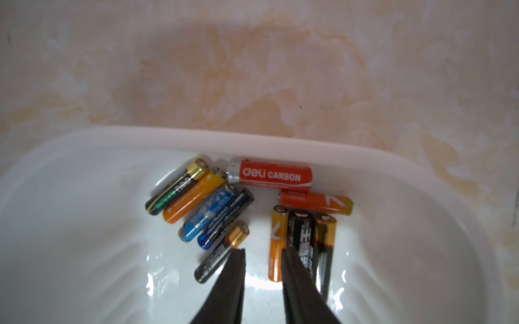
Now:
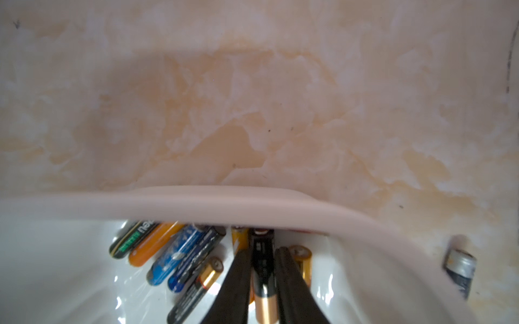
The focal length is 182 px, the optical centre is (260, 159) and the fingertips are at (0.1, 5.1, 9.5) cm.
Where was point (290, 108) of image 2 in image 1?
[322, 87]
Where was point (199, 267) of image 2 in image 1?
[227, 228]
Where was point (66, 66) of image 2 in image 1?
[110, 29]
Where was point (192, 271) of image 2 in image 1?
[221, 231]
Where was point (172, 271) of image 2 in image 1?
[202, 230]
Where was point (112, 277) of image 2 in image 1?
[145, 232]
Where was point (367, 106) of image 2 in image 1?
[392, 91]
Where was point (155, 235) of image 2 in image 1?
[190, 195]
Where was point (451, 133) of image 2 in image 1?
[465, 123]
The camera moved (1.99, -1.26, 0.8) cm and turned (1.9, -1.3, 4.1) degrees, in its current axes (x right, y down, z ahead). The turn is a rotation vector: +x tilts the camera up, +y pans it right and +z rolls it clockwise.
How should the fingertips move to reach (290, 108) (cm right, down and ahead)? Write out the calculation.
In image 1: (322, 87)
Lens distortion: small
Without the rotation = (322, 87) rotated by (-1.9, 1.3, -4.1) degrees = (321, 89)
Disparity in x = 321 - 290 = 31 px
Pixels from centre = 321 - 260 = 61 px
Depth = (focal length · move right - pixels from centre · move ahead) / disparity = (182 · 1.99 - 61 · 0.8) / 31 = (362.18 - 48.8) / 31 = 313.38 / 31 = 10.1 cm
Right of the camera = (x - centre x) · depth / focal length = (290 - 260) · 10.1 / 182 = 1.7 cm
Down from the camera = (y - centre y) · depth / focal length = (108 - 159) · 10.1 / 182 = -2.8 cm
Offset = (right, down, depth) - fingertips = (1.7, -2.8, 10.1) - (0.1, 5.1, 9.5) = (1.6, -7.9, 0.6) cm
Between the fingers? no
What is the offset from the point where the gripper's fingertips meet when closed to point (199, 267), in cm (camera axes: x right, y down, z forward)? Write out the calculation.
In image 1: (227, 228)
Lens distortion: small
Without the rotation = (227, 228) rotated by (-1.9, 1.3, -4.1) degrees = (236, 237)
Disparity in x = 236 - 199 = 37 px
Pixels from centre = 236 - 260 = -24 px
Depth = (focal length · move right - pixels from centre · move ahead) / disparity = (182 · 1.99 - (-24) · 0.8) / 37 = (362.18 - (-19.2)) / 37 = 381.38 / 37 = 10.3 cm
Right of the camera ≈ -3.5 cm
Down from the camera ≈ 5.7 cm
Offset = (right, down, depth) - fingertips = (-3.5, 5.7, 10.3) - (0.1, 5.1, 9.5) = (-3.6, 0.6, 0.8) cm
Between the fingers? maybe
